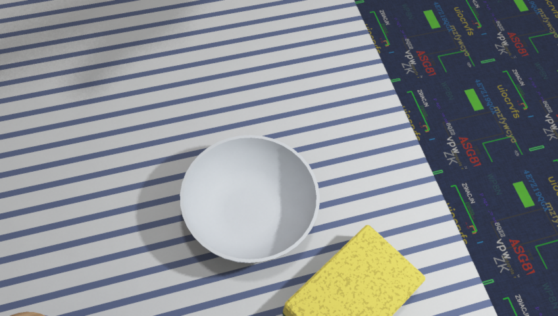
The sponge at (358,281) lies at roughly 51 cm from the camera.
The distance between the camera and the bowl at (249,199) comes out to 57 cm.
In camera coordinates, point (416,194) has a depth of 59 cm.
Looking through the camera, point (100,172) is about 58 cm away.
